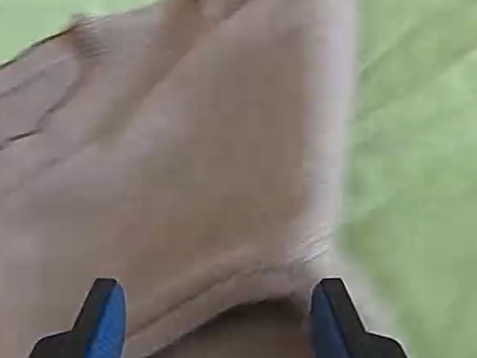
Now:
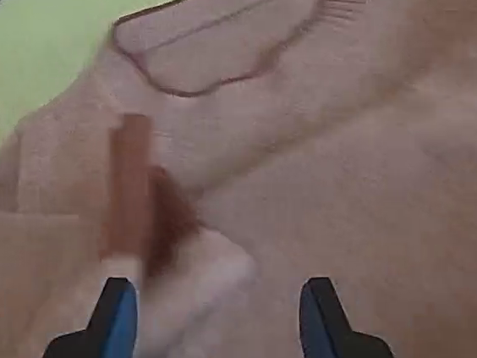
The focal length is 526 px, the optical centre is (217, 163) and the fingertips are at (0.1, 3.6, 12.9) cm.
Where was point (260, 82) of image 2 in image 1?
[40, 137]
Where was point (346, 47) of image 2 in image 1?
[96, 106]
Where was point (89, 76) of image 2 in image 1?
out of view
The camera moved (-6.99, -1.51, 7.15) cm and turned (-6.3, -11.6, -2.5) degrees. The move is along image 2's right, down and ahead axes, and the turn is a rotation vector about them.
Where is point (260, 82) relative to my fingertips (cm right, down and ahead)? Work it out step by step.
In image 1: (40, 137)
Lens distortion: too large to triangulate
Depth by eye ≈ 27.4 cm
Right of the camera = (x - centre x) * depth / focal length = (260 - 217) * 27.4 / 526 = 2.2 cm
Down from the camera = (y - centre y) * depth / focal length = (82 - 163) * 27.4 / 526 = -4.2 cm
Offset = (right, down, depth) - fingertips = (2.2, -4.2, 27.4) - (0.1, 3.6, 12.9) = (2.1, -7.8, 14.5) cm
Between the fingers? no
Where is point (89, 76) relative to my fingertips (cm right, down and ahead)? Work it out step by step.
In image 1: out of view, so can't triangulate
Depth by eye ≈ 34.0 cm
Right of the camera ≈ -8.5 cm
Down from the camera ≈ -5.8 cm
Offset = (right, down, depth) - fingertips = (-8.5, -5.8, 34.0) - (0.1, 3.6, 12.9) = (-8.6, -9.4, 21.1) cm
Between the fingers? no
